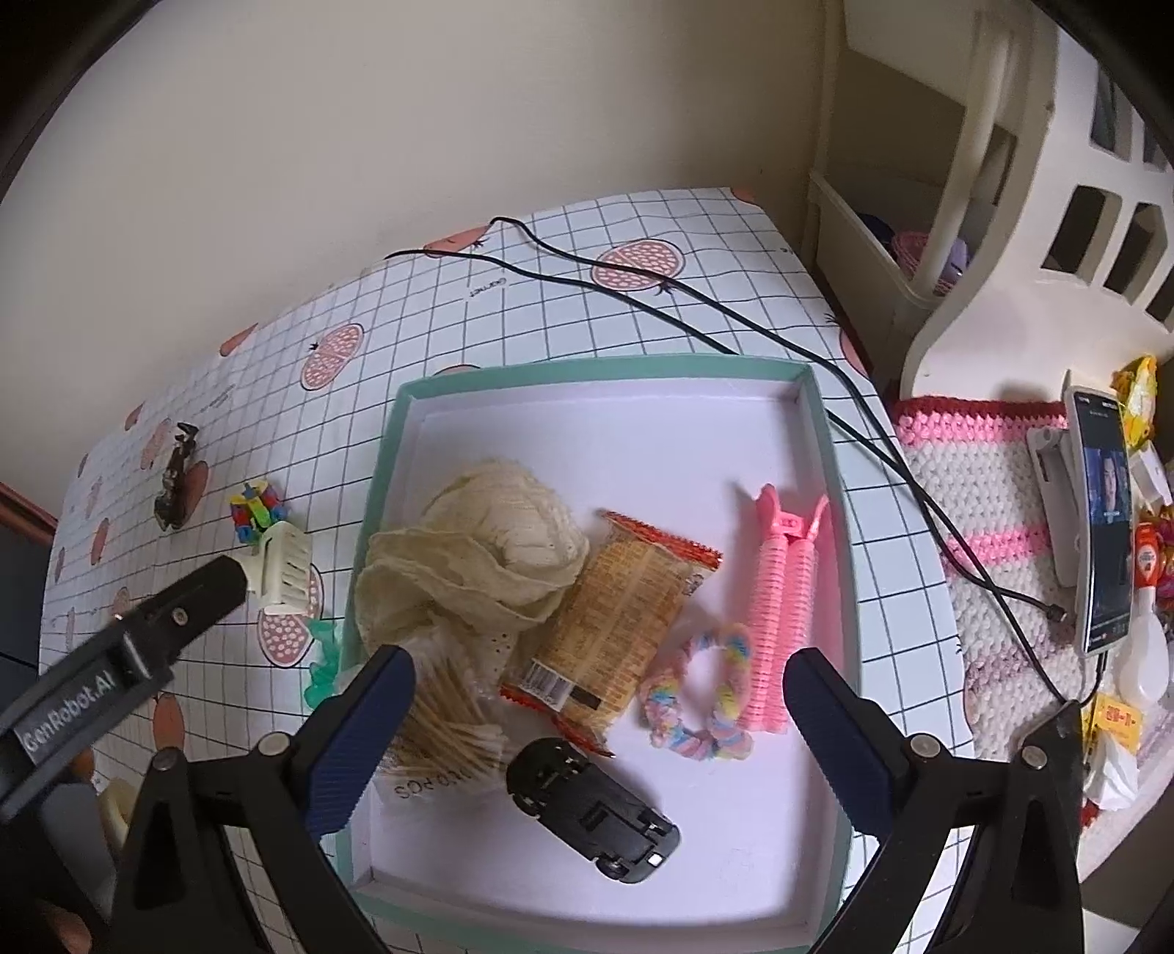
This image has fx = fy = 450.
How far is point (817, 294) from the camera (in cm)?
26.4
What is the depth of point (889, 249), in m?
0.306
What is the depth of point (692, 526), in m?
0.216
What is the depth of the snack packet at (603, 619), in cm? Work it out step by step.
True span ~ 4.4 cm
Endpoints: (564, 596), (656, 652)
Span in the image = sqrt((656 - 564)**2 + (652 - 596)**2) = 108 px
Depth = focal length * true span / span in the image = 450 * 4.4 / 108 = 18.3 cm
